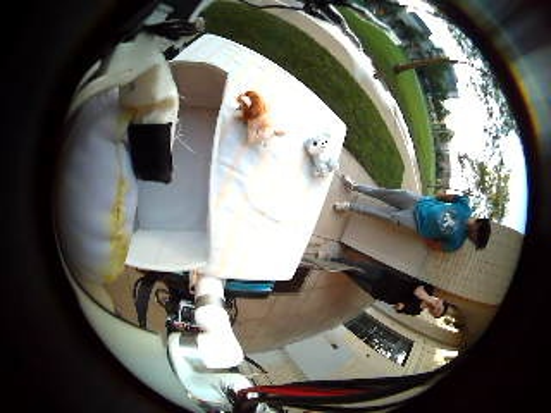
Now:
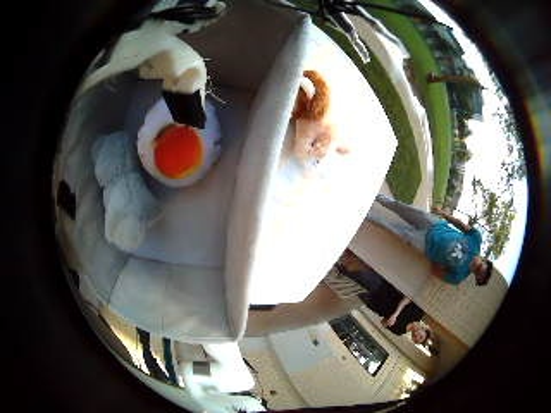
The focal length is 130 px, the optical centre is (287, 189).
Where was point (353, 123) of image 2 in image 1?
[295, 117]
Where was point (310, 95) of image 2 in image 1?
[249, 105]
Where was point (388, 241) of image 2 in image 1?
[379, 227]
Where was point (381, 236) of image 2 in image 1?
[371, 224]
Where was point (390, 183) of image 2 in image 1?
[371, 174]
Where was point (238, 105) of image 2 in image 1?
[212, 118]
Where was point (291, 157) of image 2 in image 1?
[249, 145]
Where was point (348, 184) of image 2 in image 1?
[300, 162]
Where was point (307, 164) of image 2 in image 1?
[261, 149]
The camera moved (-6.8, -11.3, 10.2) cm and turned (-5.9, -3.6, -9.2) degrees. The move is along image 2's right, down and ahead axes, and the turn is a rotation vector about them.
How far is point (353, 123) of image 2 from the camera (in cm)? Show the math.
Match in image 1: (295, 117)
Lens distortion: too large to triangulate
Estimated depth: about 26.8 cm
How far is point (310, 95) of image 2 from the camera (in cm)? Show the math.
Match in image 1: (249, 105)
Lens distortion: too large to triangulate
Estimated depth: about 14.1 cm
